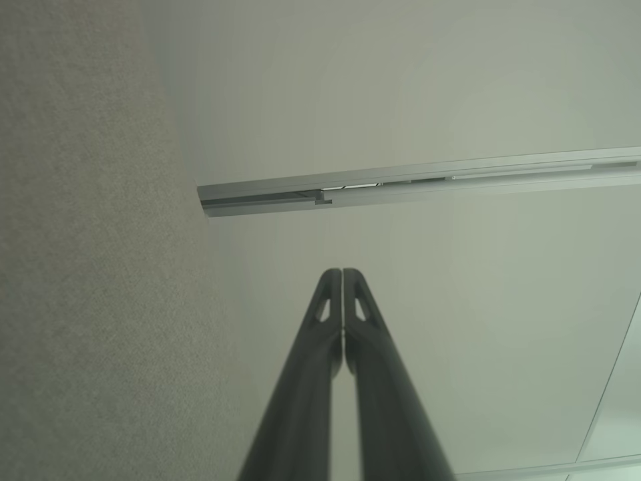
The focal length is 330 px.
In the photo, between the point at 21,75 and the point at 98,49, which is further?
the point at 98,49

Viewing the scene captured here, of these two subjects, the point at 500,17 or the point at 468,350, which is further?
the point at 468,350

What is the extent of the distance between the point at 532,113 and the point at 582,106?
98mm

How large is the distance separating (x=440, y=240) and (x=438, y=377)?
42.0cm

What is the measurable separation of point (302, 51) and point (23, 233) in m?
0.53

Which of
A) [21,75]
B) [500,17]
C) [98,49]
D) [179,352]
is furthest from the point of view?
[500,17]

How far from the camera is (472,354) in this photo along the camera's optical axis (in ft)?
2.74

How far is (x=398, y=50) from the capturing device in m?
0.56

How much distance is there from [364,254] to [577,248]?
500 millimetres

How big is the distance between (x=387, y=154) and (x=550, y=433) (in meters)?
1.06

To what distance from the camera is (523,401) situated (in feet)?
2.96

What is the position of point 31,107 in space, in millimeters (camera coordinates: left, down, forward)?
(143, -66, 170)

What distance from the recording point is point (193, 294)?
1.057 feet

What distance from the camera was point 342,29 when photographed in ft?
1.79

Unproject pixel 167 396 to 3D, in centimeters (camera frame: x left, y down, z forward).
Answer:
(11.7, 12.0, 25.5)

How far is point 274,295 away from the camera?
0.79 m

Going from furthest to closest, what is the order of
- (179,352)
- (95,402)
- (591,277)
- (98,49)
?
(591,277) → (179,352) → (98,49) → (95,402)

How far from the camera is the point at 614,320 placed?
777mm

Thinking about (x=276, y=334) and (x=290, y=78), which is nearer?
(x=290, y=78)

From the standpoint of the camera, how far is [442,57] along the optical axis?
0.56 meters

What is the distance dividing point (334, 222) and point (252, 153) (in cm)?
21.3

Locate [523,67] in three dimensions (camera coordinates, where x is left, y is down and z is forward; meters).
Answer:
(-0.362, -0.310, 0.554)

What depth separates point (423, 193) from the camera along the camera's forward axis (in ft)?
2.20
